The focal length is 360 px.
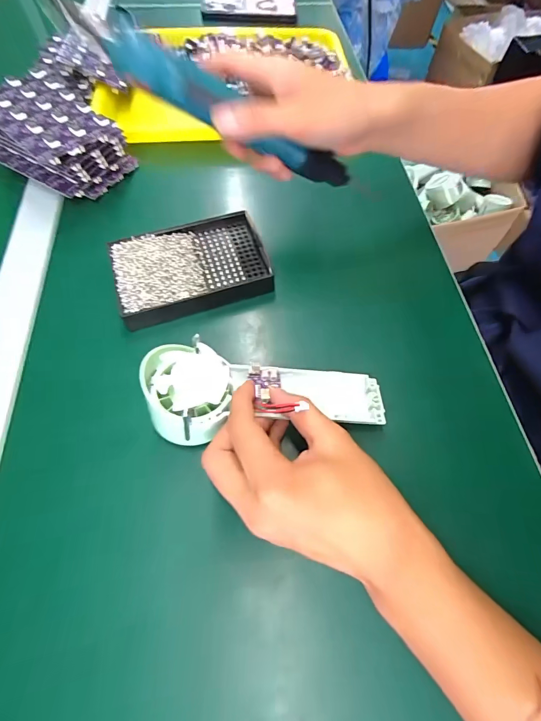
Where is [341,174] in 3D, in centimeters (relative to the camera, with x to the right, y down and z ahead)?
(6.5, -17.1, 31.5)

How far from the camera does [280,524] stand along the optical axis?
0.653 ft

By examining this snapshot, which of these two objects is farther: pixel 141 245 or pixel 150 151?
pixel 150 151

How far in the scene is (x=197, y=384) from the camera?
264 millimetres

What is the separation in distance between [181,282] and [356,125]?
193 millimetres

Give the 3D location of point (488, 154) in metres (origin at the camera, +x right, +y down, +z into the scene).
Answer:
(0.194, -0.183, 0.299)

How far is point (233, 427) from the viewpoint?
8.61 inches

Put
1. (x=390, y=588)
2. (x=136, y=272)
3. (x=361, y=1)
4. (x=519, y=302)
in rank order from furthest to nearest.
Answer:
(x=361, y=1) → (x=519, y=302) → (x=136, y=272) → (x=390, y=588)

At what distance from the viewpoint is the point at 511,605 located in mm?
225

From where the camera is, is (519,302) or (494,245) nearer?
(519,302)

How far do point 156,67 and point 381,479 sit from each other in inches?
12.48

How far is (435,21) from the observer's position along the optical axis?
152.8 centimetres

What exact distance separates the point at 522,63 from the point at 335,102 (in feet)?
4.056

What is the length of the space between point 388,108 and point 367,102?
1.8 centimetres

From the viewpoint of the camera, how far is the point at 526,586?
23.1 centimetres

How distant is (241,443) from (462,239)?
95.3cm

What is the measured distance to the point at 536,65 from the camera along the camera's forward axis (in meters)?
0.981

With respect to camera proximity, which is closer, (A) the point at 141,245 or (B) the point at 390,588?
(B) the point at 390,588

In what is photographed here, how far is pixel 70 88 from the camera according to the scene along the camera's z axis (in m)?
0.429

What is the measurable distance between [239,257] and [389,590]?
280mm

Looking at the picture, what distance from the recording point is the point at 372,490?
207mm

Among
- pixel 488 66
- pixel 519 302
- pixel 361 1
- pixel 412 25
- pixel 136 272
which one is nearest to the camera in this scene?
pixel 136 272

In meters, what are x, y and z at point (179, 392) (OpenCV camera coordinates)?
(-0.064, 0.022, 0.258)
